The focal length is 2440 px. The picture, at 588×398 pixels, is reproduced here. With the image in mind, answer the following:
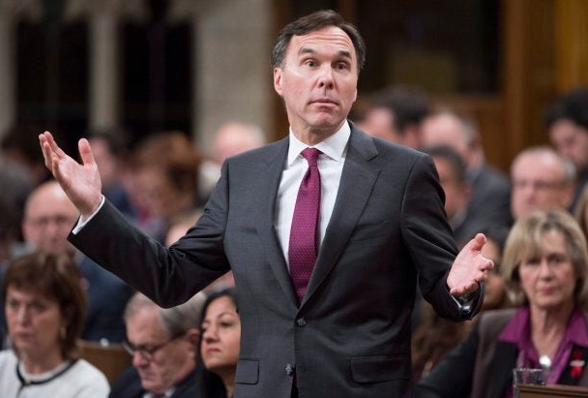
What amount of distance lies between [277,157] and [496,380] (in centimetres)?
195

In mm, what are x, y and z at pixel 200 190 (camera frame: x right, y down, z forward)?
(-549, -51, 14376)

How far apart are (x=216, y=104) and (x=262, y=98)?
0.39m

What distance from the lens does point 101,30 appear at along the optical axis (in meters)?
19.3

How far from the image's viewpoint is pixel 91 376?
895 cm

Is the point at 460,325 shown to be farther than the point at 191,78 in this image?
No

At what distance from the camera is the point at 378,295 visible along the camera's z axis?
600 cm

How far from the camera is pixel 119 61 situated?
1945cm

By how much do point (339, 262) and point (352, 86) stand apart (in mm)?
492

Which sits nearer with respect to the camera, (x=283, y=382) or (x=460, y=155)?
(x=283, y=382)

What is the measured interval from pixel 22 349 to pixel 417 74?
9832 mm

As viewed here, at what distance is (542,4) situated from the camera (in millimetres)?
17852

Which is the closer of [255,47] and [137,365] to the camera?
[137,365]

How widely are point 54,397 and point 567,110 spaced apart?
5242mm

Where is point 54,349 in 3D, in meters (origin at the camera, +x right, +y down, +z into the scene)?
(-0.89, 0.56, 9.13)

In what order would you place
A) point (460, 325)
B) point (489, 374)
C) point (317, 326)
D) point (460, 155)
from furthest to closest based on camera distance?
point (460, 155) > point (460, 325) > point (489, 374) > point (317, 326)

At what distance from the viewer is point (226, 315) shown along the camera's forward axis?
8241mm

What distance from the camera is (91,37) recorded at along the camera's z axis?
19368 mm

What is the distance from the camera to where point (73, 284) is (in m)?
9.25

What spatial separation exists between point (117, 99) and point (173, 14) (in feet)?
2.68

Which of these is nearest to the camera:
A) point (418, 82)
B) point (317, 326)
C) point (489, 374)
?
point (317, 326)

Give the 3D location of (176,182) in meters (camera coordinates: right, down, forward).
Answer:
(-0.67, -0.09, 13.88)

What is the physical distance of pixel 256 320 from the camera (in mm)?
6163
